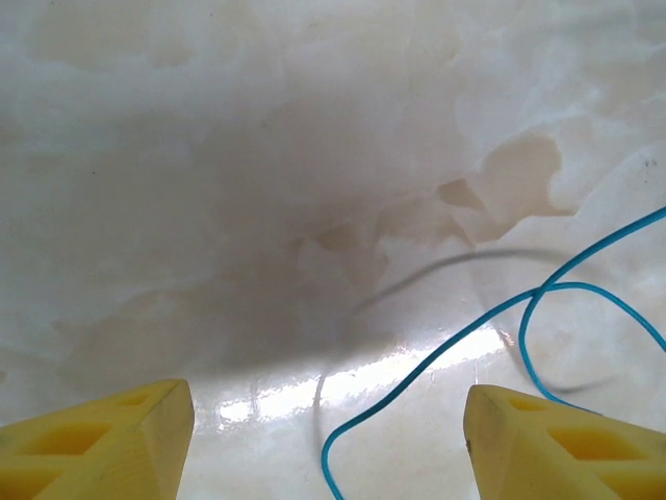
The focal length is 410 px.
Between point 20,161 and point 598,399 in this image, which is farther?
point 598,399

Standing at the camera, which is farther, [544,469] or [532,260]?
[532,260]

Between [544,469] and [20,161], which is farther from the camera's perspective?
[20,161]

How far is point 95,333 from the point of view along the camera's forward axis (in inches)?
4.07

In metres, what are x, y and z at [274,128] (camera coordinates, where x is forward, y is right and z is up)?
(0.103, -0.013, 0.031)

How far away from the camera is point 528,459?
6.7cm

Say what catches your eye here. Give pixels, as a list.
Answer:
- blue cable (537, 292)

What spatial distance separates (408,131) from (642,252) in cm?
9.0

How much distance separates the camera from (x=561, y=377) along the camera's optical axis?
13.4cm

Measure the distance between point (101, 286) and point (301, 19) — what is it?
83 millimetres

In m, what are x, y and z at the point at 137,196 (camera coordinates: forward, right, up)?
(0.100, -0.046, 0.014)

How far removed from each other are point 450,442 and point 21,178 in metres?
0.140

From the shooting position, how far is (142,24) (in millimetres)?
94

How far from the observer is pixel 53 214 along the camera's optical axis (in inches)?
3.81

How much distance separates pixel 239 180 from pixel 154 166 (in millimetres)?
21

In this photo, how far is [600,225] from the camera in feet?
0.416

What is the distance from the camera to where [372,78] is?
0.347ft

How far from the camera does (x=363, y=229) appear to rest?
0.368 ft
